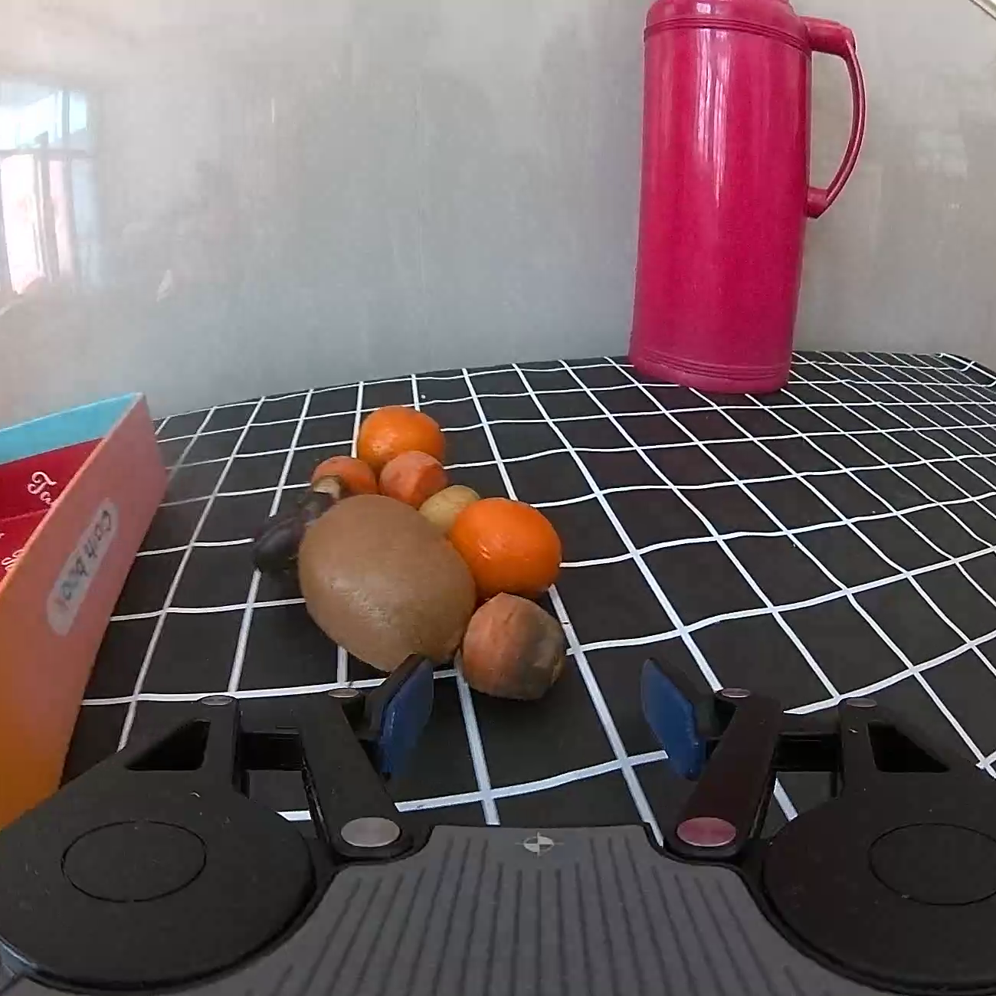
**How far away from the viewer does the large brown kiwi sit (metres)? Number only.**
0.157

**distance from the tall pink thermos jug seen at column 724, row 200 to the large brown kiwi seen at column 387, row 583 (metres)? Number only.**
0.348

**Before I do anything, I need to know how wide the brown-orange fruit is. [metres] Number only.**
0.030

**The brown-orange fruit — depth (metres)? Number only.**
0.156

